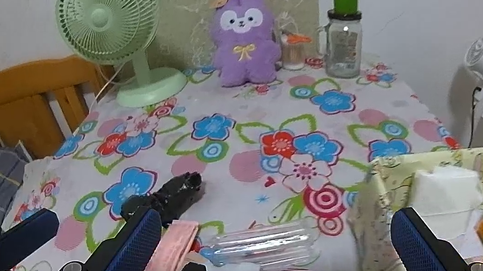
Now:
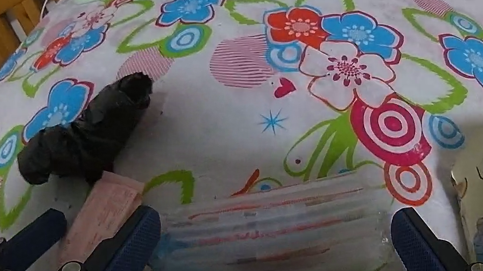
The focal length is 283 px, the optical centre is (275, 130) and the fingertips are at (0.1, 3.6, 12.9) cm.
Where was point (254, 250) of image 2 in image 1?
[253, 250]
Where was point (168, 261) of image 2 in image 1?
[213, 255]
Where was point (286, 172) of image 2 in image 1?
[268, 221]
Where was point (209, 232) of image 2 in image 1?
[233, 243]
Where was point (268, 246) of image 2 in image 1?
[259, 249]
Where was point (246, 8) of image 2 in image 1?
[249, 131]
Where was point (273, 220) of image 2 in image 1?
[261, 239]
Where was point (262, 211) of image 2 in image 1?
[256, 236]
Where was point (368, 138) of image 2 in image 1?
[310, 205]
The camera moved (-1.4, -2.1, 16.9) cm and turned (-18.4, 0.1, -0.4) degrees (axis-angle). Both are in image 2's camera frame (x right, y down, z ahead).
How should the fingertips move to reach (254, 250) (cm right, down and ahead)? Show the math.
In image 1: (253, 250)
Lens distortion: too large to triangulate
Estimated depth ≈ 11.2 cm
Right of the camera ≈ -0.9 cm
Down from the camera ≈ 5.1 cm
Offset = (right, down, depth) - fingertips = (-0.9, 5.1, 11.2) - (0.1, 3.6, 12.9) = (-1.0, 1.5, -1.7) cm
Would closing now pinch that exact spot? yes
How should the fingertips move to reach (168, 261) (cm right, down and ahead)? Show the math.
In image 1: (213, 255)
Lens distortion: large, but it mostly cancels out here
Corrected for the turn = (213, 255) rotated by (18.4, -0.1, 0.4) degrees = (217, 157)
Parallax in y = 157 - 261 = -104 px
Pixels from centre = 157 - 130 = 27 px
Depth = (focal length × move down - pixels from centre × move ahead) / parallax = (283 × (-2.1) - 27 × 16.9) / (-104) = (-594.3 - 456.3) / (-104) = -1050.6 / (-104) = 10.1 cm
Right of the camera ≈ -4.4 cm
Down from the camera ≈ 5.4 cm
Offset = (right, down, depth) - fingertips = (-4.4, 5.4, 10.1) - (0.1, 3.6, 12.9) = (-4.5, 1.8, -2.8) cm
Would closing now pinch that exact spot? maybe
